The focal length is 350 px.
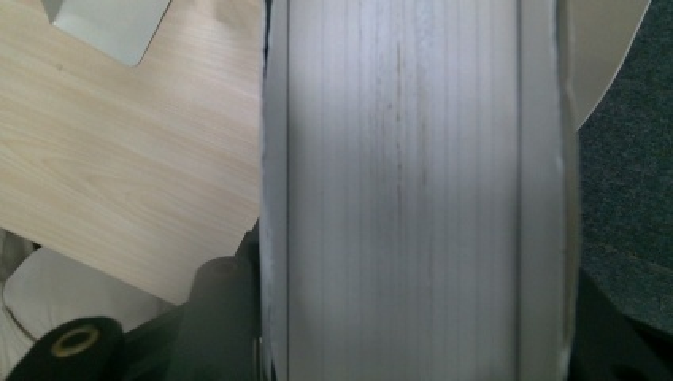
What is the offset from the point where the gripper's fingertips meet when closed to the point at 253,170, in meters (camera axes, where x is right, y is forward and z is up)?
(-0.078, 0.176, 0.023)

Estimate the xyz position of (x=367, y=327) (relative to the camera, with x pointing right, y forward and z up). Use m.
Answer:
(0.006, 0.063, -0.025)

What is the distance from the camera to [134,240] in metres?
0.297

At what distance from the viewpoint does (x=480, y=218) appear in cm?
6.1

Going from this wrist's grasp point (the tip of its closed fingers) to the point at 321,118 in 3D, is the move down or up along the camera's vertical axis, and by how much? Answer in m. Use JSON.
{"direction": "up", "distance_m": 0.020}

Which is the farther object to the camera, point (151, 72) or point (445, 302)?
point (151, 72)

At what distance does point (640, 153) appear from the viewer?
2.985 feet

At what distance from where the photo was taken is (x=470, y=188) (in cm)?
6.1

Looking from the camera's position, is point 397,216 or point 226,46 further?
point 226,46

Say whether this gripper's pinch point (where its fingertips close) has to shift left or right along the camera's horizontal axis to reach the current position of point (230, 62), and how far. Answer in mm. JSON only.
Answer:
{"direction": "left", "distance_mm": 97}

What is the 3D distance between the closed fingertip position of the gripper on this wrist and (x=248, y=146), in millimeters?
199

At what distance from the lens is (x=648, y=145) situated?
2.979ft

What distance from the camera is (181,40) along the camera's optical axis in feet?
0.952

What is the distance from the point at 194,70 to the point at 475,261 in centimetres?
29.3

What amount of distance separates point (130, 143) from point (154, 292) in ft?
0.427

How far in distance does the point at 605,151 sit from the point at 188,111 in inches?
41.45

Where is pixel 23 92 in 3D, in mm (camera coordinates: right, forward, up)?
(-274, 301, 85)

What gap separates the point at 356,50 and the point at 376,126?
1.5cm

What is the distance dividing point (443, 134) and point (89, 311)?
45.2 cm

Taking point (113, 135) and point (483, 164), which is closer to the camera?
point (483, 164)

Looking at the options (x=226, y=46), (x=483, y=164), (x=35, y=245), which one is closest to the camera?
(x=483, y=164)

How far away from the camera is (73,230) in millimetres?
300

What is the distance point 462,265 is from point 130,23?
341 mm

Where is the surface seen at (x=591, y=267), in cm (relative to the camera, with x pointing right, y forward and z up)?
(69.0, 92.5, -20.9)

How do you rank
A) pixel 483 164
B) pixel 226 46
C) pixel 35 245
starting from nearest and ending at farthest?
1. pixel 483 164
2. pixel 226 46
3. pixel 35 245

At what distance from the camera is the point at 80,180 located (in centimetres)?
29.9

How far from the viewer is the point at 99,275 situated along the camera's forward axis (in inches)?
15.14
